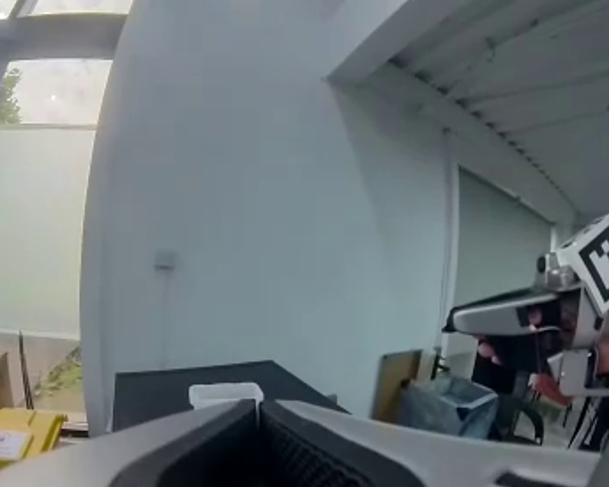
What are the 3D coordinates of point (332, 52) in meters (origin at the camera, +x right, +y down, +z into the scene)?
(0.207, -1.193, 1.524)

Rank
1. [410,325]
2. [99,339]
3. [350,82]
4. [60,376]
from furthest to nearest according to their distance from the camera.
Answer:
[410,325], [350,82], [60,376], [99,339]

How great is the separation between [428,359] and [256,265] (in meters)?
1.439

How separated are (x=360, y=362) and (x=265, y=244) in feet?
3.192

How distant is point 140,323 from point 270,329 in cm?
64.5

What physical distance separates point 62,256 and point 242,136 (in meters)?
1.172

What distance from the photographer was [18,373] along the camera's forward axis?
794mm

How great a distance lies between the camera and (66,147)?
112.8 centimetres

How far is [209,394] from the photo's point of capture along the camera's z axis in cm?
52.2

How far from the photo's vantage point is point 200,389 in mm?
538

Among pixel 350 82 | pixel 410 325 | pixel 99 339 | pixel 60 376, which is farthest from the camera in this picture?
pixel 410 325

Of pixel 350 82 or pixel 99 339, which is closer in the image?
pixel 99 339

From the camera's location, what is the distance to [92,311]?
912mm

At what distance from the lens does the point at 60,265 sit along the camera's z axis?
42.70 inches

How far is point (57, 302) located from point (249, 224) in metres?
1.159

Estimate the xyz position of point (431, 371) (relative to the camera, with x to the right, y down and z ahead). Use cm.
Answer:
(95.8, 90.6, 177.7)

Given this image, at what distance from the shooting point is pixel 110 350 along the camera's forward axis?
37.18 inches

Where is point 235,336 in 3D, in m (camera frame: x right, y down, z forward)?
(-0.332, 0.456, 1.228)

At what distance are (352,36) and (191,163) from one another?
1.132m

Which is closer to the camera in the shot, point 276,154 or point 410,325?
point 276,154

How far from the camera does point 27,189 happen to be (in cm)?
101.4

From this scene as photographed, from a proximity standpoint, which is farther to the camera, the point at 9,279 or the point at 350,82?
the point at 350,82

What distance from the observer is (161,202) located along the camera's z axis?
1102 millimetres
